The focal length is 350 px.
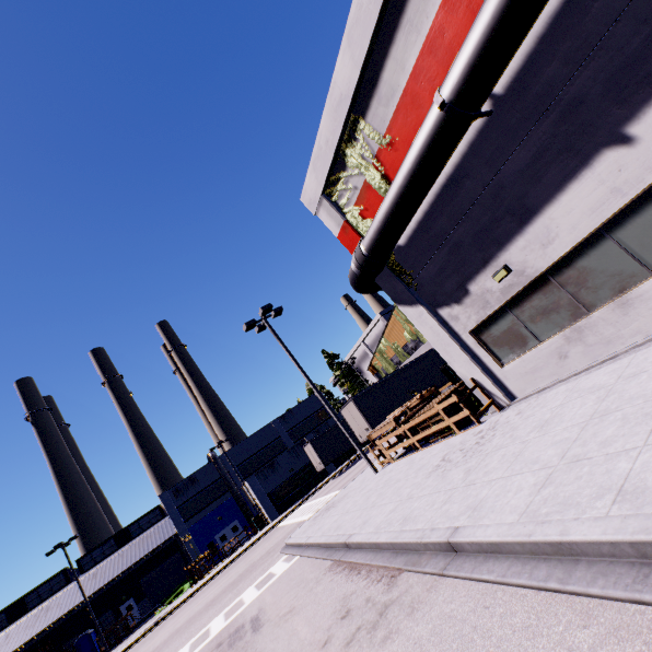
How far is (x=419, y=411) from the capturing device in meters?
14.5

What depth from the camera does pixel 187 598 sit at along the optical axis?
27.2 meters

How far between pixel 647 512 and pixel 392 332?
38.1m

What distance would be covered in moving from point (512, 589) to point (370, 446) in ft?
44.4

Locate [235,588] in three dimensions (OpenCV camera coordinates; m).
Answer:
(-4.47, 12.99, 16.95)

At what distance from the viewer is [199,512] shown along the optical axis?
134ft

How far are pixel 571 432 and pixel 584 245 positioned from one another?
4630mm

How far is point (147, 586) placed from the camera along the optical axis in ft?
137

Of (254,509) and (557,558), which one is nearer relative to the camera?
(557,558)

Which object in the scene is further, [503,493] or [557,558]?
[503,493]

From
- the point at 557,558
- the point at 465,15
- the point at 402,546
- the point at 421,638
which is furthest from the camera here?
the point at 465,15

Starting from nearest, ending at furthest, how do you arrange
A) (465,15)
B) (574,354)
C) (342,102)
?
1. (465,15)
2. (574,354)
3. (342,102)

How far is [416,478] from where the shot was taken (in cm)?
1039

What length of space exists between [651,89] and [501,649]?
885 cm

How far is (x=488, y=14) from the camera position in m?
6.65

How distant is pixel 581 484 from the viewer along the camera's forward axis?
14.4 ft

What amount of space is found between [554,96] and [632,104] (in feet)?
4.56

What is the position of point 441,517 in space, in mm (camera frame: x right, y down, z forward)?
(2137, 3568, 6449)

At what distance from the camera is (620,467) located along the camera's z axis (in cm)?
415

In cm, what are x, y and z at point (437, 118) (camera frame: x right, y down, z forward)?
(252, -469, 811)

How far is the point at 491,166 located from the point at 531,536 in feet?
26.8

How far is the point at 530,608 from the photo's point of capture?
3.57m

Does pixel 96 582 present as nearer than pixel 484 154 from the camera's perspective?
No
